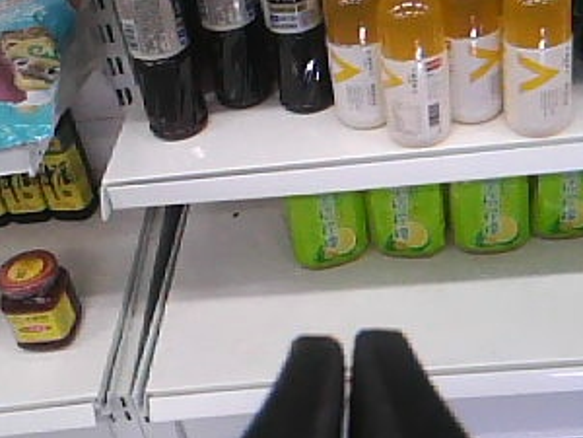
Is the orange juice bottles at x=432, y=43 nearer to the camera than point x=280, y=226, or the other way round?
The orange juice bottles at x=432, y=43
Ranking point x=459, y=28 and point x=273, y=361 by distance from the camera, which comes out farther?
Point x=273, y=361
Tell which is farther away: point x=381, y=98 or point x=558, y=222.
Point x=558, y=222
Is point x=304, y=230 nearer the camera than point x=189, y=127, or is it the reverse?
Point x=189, y=127
